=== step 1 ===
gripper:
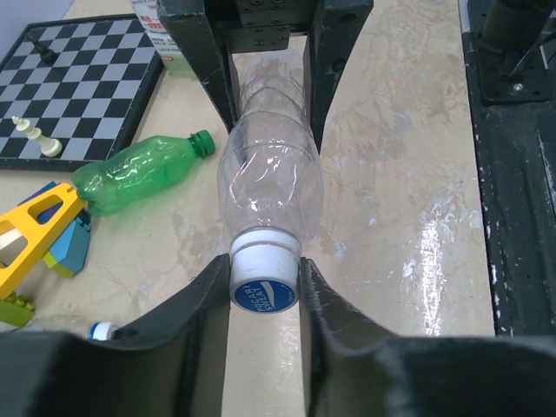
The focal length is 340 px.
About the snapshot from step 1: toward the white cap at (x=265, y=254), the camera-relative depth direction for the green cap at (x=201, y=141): closer
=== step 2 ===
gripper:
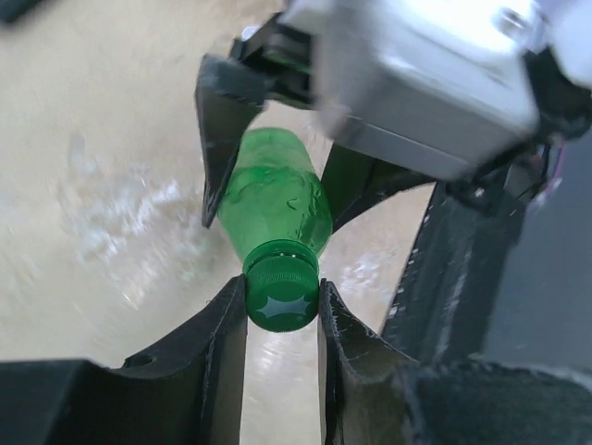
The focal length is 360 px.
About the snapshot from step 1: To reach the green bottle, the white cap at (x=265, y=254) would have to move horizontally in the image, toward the left.
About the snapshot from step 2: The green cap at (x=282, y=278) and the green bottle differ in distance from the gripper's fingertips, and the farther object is the green bottle.
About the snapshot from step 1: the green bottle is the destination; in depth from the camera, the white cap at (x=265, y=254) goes farther
